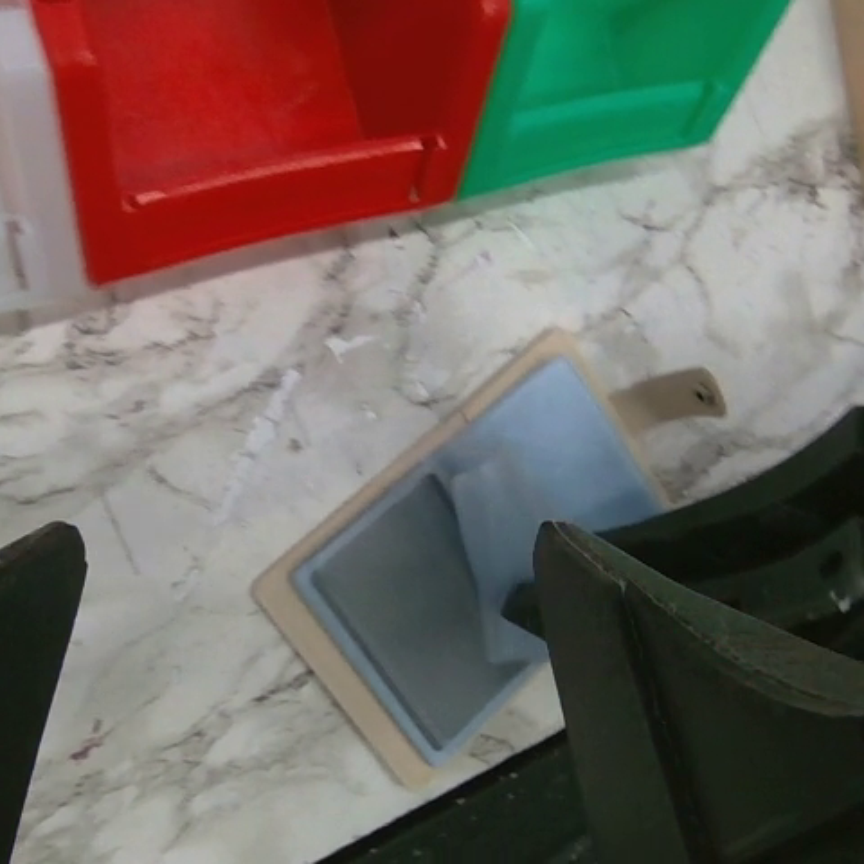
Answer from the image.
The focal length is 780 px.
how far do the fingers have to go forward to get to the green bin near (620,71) Something like 23.2 centimeters.
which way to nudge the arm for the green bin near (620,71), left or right My answer: right.
